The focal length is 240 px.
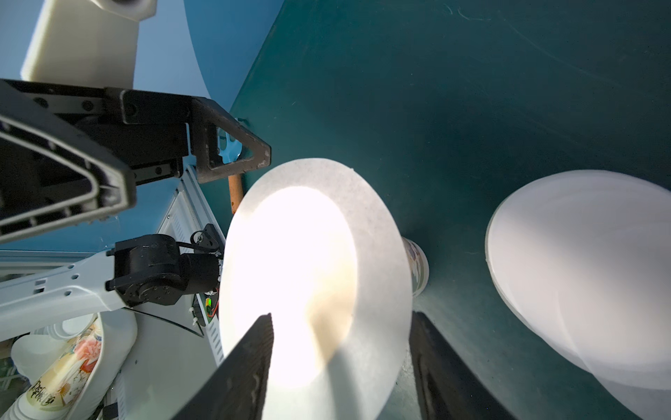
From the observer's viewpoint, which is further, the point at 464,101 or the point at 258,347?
the point at 464,101

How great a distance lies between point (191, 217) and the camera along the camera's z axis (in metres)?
0.553

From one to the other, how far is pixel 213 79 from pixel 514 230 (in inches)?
23.88

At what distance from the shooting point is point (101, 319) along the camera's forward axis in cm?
53.4

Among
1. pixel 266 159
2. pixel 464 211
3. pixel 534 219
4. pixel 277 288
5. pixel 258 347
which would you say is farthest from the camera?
pixel 464 211

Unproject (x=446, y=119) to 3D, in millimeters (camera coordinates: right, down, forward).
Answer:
(126, -86, 265)

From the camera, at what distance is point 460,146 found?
0.821 ft

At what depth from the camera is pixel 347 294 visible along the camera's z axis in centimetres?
9.9

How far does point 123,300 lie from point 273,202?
331 millimetres

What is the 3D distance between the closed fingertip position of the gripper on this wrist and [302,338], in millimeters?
22

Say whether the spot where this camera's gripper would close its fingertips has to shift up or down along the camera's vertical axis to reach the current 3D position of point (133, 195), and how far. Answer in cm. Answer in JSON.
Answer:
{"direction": "up", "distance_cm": 5.3}

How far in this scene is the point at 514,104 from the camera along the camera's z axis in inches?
9.05

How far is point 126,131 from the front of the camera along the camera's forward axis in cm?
14.8

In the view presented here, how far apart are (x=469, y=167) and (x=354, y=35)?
0.275 metres

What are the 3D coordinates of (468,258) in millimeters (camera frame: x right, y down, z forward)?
(128, 51, 225)

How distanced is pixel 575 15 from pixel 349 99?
0.801 ft

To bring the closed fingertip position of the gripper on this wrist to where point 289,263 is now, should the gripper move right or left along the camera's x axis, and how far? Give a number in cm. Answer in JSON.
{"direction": "left", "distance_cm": 2.4}

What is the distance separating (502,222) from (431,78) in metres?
0.175

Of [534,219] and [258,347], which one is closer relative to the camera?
[258,347]

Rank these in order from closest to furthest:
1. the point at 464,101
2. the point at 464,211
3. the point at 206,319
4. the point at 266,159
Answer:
the point at 266,159 → the point at 464,211 → the point at 464,101 → the point at 206,319

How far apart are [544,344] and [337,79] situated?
0.380 metres

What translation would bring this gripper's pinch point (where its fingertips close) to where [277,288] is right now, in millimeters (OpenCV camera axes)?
(-31, -8, 27)

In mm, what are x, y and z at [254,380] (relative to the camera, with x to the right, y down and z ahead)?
(-26, 55, 77)

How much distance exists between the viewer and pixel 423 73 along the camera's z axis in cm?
29.3

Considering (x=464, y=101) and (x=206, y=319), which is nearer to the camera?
(x=464, y=101)

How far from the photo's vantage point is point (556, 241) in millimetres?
190

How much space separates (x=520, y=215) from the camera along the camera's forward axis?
0.678ft
